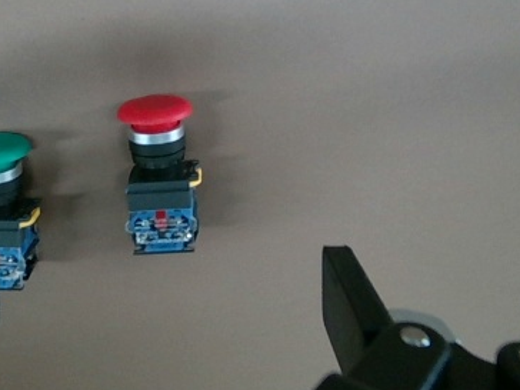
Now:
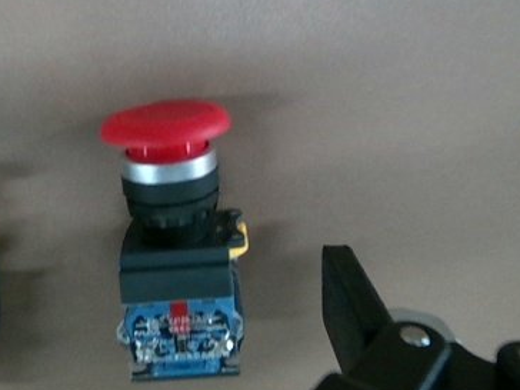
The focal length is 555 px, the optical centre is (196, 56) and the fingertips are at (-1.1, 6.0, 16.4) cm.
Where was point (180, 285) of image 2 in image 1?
[161, 201]
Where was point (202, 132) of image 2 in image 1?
[176, 115]
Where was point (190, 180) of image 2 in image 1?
[168, 143]
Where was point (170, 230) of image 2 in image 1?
[156, 170]
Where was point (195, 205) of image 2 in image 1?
[170, 156]
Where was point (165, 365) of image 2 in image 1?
[152, 245]
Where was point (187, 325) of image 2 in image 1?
[165, 223]
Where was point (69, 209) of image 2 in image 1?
[96, 157]
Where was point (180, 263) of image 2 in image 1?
[162, 189]
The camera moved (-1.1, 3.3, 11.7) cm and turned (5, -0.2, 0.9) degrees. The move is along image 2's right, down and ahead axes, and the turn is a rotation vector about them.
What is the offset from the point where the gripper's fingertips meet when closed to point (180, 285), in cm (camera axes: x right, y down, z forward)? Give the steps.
In image 1: (161, 201)
Lens distortion: small
With the camera's turn undone = (161, 201) rotated by (-5, 0.2, -0.9) degrees = (165, 255)
Disparity in y = 255 − 285 = -30 px
Pixels from centre = 255 − 56 = 199 px
Depth = (focal length × move down − pixels from centre × move ahead) / disparity = (555 × 3.3 − 199 × 11.7) / (-30) = (1831.5 − 2328.3) / (-30) = -496.8 / (-30) = 16.6 cm
Right of the camera = (x − centre x) × depth / focal length = (180 − 196) × 16.6 / 555 = -0.5 cm
Down from the camera = (y − centre y) × depth / focal length = (285 − 56) × 16.6 / 555 = 6.8 cm
Offset = (right, down, depth) − fingertips = (-0.5, 6.8, 16.6) − (-1.1, 6.0, 16.4) = (0.6, 0.8, 0.2) cm
Between the fingers? maybe
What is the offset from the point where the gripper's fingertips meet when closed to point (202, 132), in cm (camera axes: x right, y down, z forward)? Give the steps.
In image 1: (176, 115)
Lens distortion: small
With the camera's turn undone = (176, 115) rotated by (-5, 0.2, -0.9) degrees = (179, 165)
Disparity in y = 165 − 132 = 33 px
Pixels from centre = 165 − 56 = 109 px
Depth = (focal length × move down − pixels from centre × move ahead) / disparity = (555 × 3.3 − 109 × 11.7) / 33 = (1831.5 − 1275.3) / 33 = 556.2 / 33 = 16.9 cm
Right of the camera = (x − centre x) × depth / focal length = (202 − 196) × 16.9 / 555 = 0.2 cm
Down from the camera = (y − centre y) × depth / focal length = (132 − 56) × 16.9 / 555 = 2.3 cm
Offset = (right, down, depth) − fingertips = (0.2, 2.3, 16.9) − (-1.1, 6.0, 16.4) = (1.3, -3.7, 0.5) cm
Between the fingers? no
